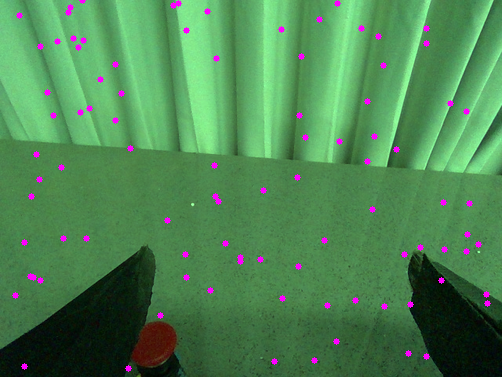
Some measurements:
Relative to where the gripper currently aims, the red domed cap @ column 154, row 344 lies 8.0cm to the left and 14.3cm down.
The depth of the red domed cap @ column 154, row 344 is 23.1cm.
